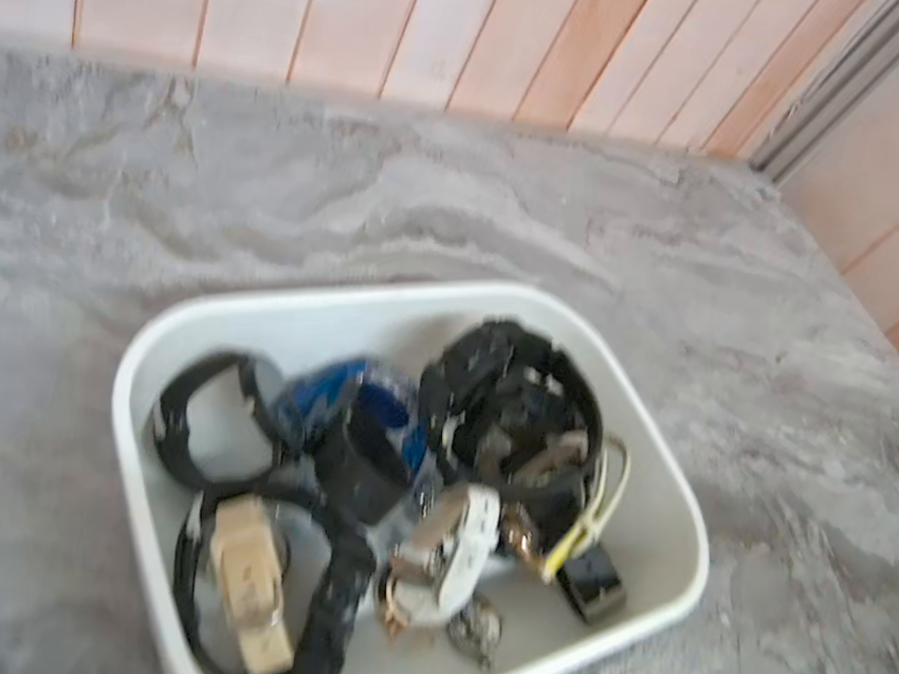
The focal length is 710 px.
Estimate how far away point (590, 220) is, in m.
0.536
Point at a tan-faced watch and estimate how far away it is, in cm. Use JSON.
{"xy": [249, 588], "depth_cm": 22.6}
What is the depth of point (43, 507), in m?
0.274
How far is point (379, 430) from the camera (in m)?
0.305
